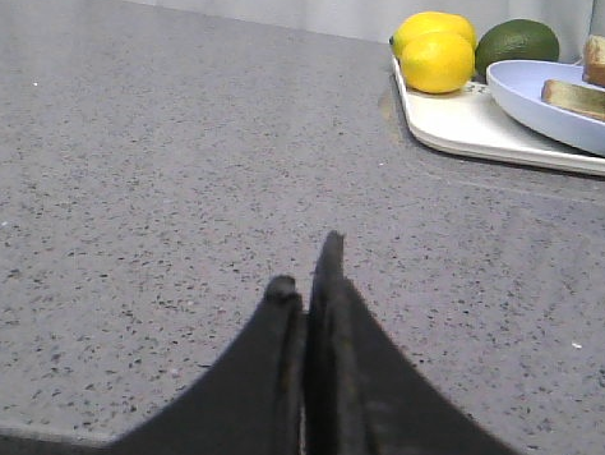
Prompt: I want the depth gap: how far behind the spot at pixel (575,270) is the avocado at (516,42)? Round it. Tell me briefly.
Response: Roughly 0.27m farther from the camera.

Prompt: Compute the norm of the vector from the spot at pixel (305,317) to the spot at pixel (120,88). Round it. Tell me briefly.
Response: Roughly 0.40m.

Prompt: Can you tell how far the tray at (457,125) is from the camera? Round it. Tell me briefly.
Response: 0.49m.

Prompt: Estimate how far the avocado at (516,42) lies from the tray at (457,125) in the physical scene. Round it. Answer in a sentence.
Response: It comes to 0.16m.

Prompt: Less than 0.77m between the lens and the spot at pixel (517,133)? Yes or no?
Response: yes

Prompt: In this picture, how far from the camera is the spot at pixel (64,136)? Round it. Answer in a sentence.
Response: I'd estimate 0.38m.

Prompt: From where the camera is, is the spot at pixel (305,317) the more distant one compared to the spot at pixel (120,88)? Yes or no?
Response: no

Prompt: Say the depth of the spot at pixel (129,357). Round it. Tell me briefly.
Response: Somewhere near 0.22m.

